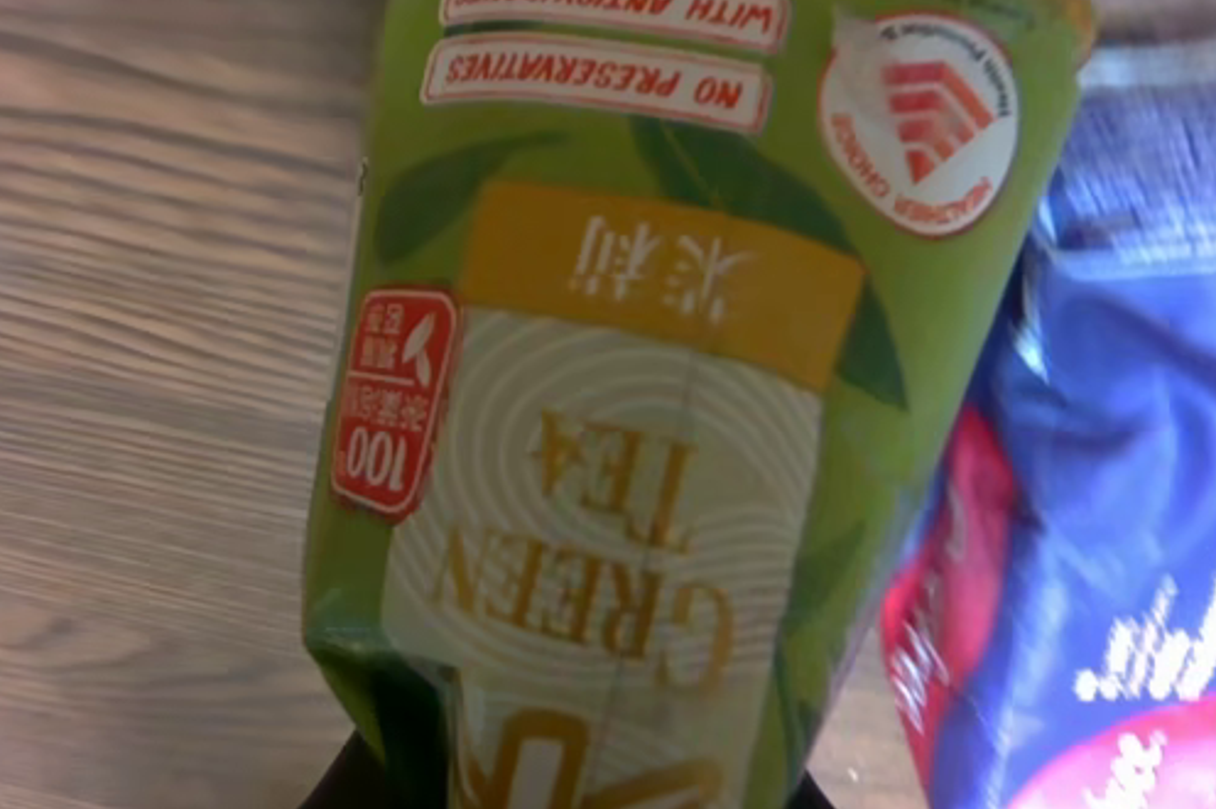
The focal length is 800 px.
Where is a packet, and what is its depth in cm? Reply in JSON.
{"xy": [707, 167], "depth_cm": 6.8}
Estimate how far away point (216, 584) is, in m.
0.21
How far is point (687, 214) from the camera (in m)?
0.07
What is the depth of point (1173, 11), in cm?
10.0
